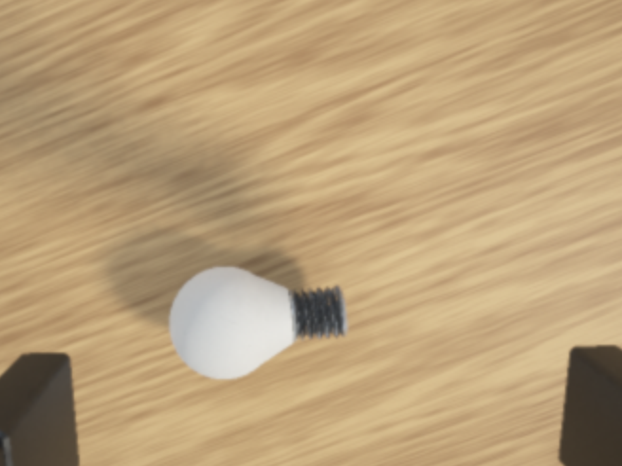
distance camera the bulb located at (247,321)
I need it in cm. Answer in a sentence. The camera sees the bulb located at (247,321) at a depth of 12.1 cm.
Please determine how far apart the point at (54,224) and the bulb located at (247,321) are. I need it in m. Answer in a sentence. The 3D distance between the point at (54,224) and the bulb located at (247,321) comes to 0.062 m.
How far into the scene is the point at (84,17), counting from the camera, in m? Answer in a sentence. In this image, the depth of the point at (84,17) is roughly 0.122 m.
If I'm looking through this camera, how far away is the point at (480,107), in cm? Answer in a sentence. The distance from the camera to the point at (480,107) is 14.2 cm.
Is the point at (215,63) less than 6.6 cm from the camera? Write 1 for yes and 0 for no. 0
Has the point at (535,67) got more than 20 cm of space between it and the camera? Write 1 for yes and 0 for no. 0
